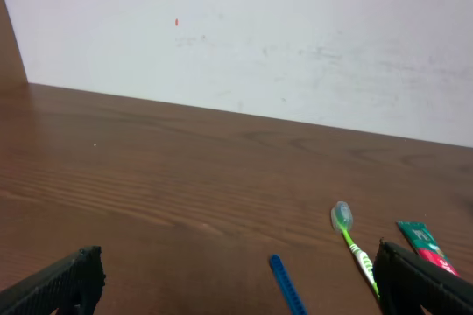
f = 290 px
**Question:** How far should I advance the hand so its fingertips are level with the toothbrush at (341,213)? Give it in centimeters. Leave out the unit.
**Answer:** 20.7

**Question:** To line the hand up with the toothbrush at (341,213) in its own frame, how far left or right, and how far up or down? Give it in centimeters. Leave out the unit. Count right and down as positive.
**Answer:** [13.0, 13.9]

